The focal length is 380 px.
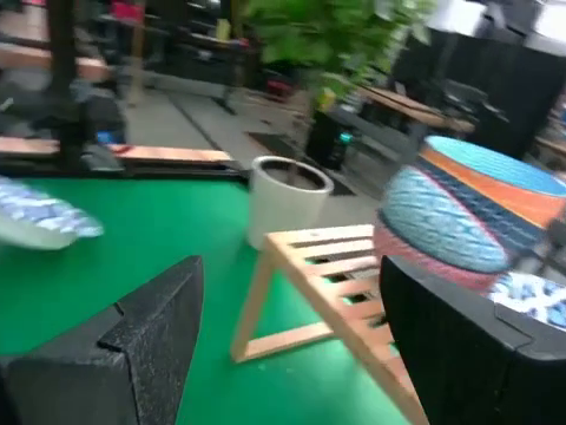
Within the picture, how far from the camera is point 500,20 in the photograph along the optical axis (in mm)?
3609

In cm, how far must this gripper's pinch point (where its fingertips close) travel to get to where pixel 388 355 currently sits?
21.2

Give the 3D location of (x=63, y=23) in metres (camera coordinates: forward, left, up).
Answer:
(0.539, 0.318, 0.274)

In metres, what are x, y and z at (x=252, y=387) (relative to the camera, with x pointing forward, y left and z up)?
(0.426, 0.034, -0.196)

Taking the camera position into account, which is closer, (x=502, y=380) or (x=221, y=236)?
(x=502, y=380)

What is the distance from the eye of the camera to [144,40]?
446.8 centimetres

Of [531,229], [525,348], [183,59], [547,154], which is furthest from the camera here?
[183,59]

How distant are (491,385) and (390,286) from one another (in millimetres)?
38

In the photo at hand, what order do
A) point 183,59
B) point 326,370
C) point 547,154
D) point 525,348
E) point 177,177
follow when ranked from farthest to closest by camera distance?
point 183,59, point 547,154, point 177,177, point 326,370, point 525,348

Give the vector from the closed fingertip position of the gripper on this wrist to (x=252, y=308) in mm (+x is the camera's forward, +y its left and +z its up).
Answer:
(307, 39, -86)

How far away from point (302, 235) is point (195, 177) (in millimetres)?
527

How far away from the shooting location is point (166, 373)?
2.91 inches

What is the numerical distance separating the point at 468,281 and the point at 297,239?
0.537 feet

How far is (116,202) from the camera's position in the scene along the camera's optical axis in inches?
27.09

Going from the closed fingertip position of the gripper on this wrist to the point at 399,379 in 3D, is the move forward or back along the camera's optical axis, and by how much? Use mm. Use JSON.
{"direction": "forward", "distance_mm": 158}

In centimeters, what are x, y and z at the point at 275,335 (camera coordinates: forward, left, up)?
(49.4, 1.1, -15.9)

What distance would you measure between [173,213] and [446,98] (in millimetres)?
3139

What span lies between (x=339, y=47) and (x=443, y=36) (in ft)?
11.43

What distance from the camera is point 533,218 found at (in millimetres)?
298

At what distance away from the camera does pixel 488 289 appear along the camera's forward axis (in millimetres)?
329

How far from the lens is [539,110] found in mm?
2767

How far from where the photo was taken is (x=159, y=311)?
0.230ft

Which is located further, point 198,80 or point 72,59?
point 198,80

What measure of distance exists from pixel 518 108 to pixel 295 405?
3147mm

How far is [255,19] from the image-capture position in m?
0.51

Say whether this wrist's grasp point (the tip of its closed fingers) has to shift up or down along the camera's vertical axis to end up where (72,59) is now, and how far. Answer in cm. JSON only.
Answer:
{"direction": "up", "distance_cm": 25.2}

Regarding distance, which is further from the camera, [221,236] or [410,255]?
[221,236]
